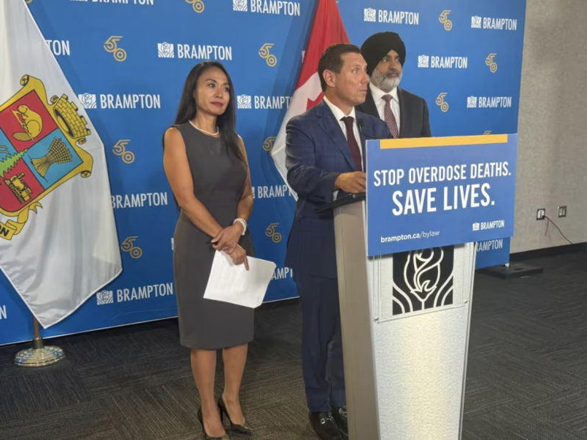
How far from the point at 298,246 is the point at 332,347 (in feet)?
1.41

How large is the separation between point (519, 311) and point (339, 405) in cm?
213

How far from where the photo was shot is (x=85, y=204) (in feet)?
11.6

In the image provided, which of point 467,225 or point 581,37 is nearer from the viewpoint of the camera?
point 467,225

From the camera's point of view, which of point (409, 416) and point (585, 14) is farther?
point (585, 14)

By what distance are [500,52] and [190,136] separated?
3.45 meters

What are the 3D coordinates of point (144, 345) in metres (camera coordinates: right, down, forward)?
(-0.87, 0.73, 3.67)

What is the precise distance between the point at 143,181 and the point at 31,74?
872 millimetres

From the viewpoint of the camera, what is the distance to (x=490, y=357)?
3380 millimetres

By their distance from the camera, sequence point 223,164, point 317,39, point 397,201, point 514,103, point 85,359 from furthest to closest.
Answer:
point 514,103
point 317,39
point 85,359
point 223,164
point 397,201

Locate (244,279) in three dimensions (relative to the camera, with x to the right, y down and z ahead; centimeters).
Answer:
(-19, 23, 243)

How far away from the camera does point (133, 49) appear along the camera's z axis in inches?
145

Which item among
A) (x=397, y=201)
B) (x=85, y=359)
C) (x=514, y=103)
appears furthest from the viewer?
(x=514, y=103)

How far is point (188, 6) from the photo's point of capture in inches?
150

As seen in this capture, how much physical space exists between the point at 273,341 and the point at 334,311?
139 centimetres

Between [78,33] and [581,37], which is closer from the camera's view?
[78,33]

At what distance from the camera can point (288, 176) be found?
7.47 feet

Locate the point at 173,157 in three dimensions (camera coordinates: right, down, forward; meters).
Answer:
(-0.44, -0.23, 2.32)

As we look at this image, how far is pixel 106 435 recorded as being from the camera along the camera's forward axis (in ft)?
8.47

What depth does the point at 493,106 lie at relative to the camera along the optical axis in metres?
4.98

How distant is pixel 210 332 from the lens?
240 centimetres

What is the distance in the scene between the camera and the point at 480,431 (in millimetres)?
2567

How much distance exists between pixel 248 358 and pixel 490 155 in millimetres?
2158
